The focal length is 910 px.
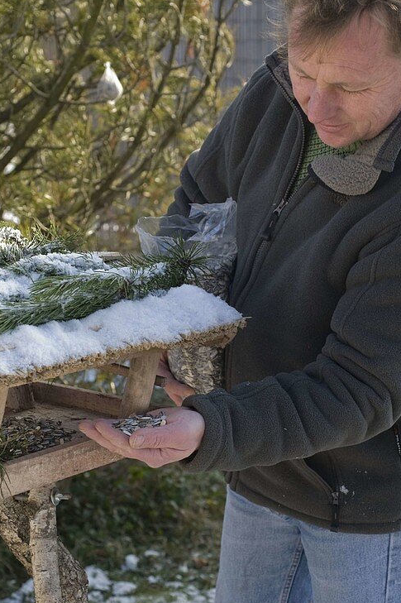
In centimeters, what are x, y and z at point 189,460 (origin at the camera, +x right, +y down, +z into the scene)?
(-2, 25, 141)

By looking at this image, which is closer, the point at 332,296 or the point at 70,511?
the point at 332,296

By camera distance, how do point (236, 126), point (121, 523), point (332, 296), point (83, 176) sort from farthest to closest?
1. point (121, 523)
2. point (83, 176)
3. point (236, 126)
4. point (332, 296)

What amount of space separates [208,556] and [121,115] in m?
1.85

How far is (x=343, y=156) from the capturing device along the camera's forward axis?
1572mm

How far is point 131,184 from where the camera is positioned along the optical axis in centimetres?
357

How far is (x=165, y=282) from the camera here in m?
1.64

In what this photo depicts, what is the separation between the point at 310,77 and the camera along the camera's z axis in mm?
1488

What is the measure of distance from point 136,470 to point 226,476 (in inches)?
86.9

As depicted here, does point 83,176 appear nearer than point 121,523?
Yes

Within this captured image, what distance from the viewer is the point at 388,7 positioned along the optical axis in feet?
4.58

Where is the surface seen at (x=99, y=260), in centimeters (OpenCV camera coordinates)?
(-18, -7, 166)

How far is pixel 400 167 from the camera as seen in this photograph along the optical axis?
4.96 feet

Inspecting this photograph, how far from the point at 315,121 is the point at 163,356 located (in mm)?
623

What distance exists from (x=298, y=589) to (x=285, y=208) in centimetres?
83

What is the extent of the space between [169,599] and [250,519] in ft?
5.77

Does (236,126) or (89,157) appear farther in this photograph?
(89,157)

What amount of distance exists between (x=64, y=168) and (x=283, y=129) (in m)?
1.68

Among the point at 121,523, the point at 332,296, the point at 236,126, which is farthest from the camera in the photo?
the point at 121,523

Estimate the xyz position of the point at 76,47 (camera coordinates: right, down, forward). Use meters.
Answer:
(-0.42, -0.85, 3.08)

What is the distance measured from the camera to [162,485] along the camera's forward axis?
13.5ft

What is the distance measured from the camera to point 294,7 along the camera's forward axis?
4.81ft

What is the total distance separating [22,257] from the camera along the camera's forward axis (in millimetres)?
1677
